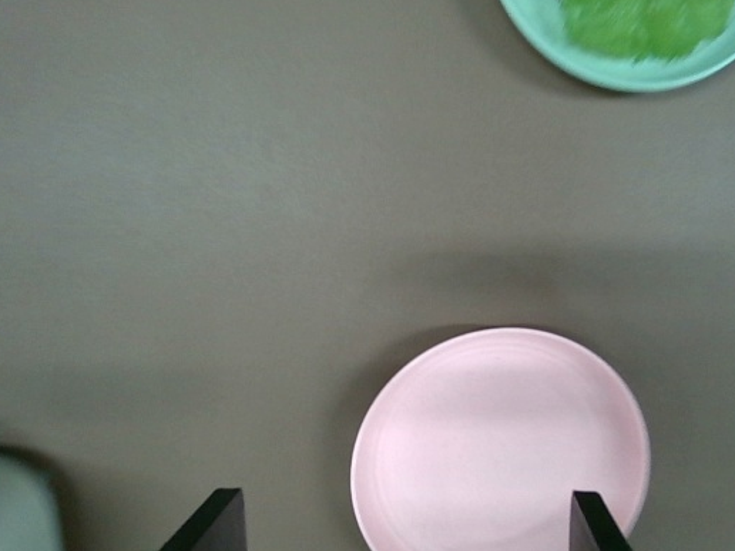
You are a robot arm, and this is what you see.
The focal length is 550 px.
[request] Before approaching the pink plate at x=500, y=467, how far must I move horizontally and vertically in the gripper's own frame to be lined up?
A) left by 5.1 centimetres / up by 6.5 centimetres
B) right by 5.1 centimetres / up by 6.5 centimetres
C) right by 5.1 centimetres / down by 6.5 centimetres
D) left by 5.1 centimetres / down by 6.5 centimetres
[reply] C
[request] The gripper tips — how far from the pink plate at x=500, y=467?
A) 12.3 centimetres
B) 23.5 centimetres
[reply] B
